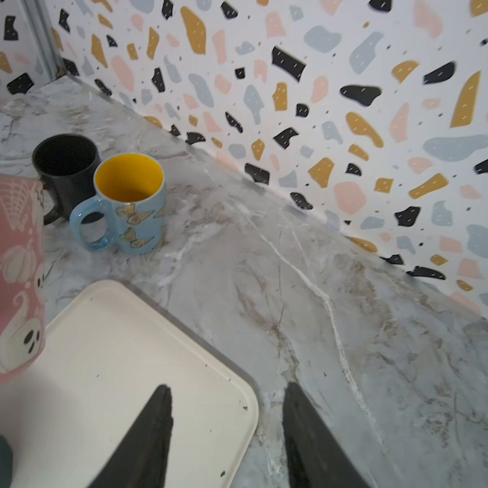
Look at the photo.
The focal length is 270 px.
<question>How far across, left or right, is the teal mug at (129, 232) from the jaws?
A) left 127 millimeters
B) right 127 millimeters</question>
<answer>A</answer>
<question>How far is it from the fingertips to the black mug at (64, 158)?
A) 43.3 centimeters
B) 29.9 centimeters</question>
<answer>A</answer>
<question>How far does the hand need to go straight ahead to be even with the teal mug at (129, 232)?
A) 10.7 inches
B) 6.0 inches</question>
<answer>A</answer>
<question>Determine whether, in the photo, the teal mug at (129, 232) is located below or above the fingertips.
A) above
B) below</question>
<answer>A</answer>
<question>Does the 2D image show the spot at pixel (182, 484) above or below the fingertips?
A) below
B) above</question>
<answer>A</answer>
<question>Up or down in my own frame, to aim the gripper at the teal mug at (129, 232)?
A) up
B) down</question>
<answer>B</answer>
